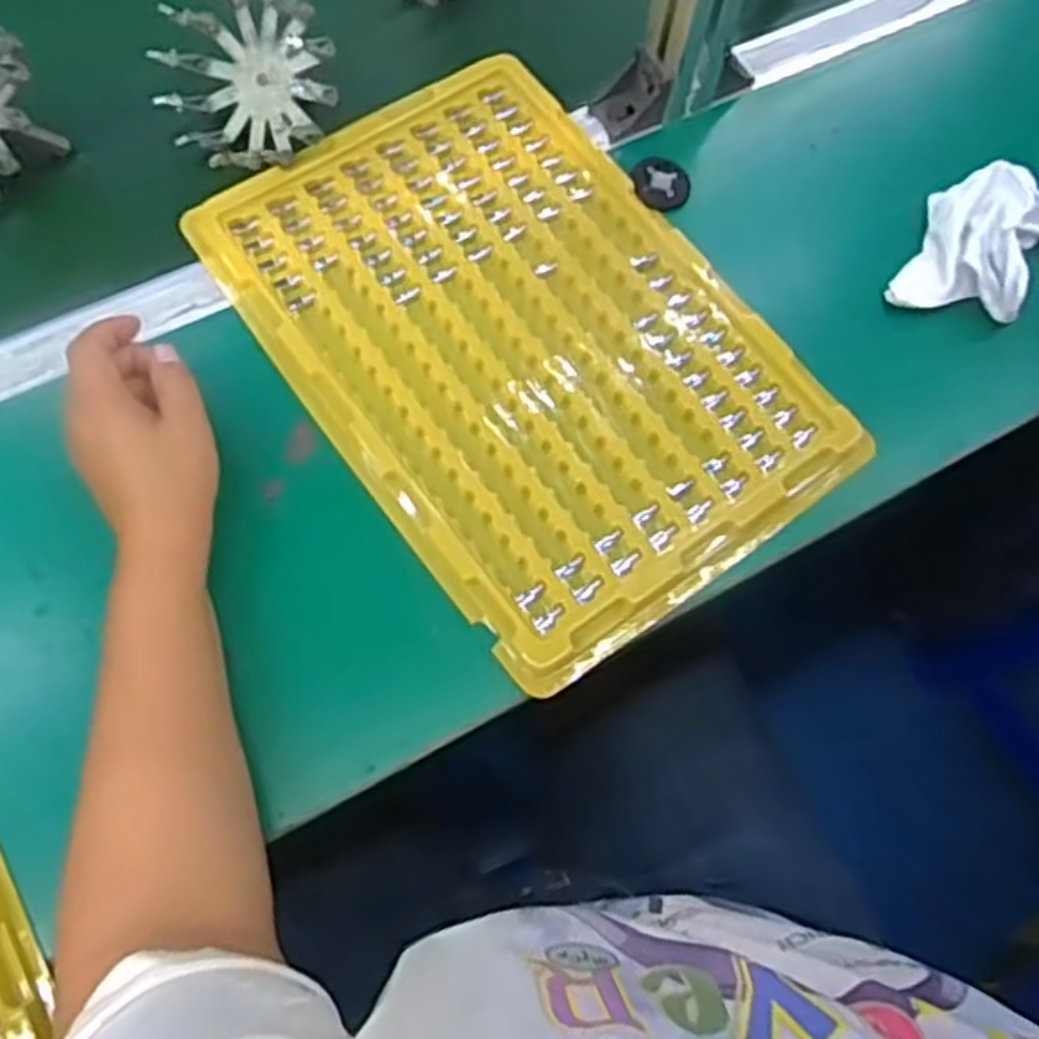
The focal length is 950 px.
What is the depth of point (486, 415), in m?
0.58
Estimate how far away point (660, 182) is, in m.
0.64
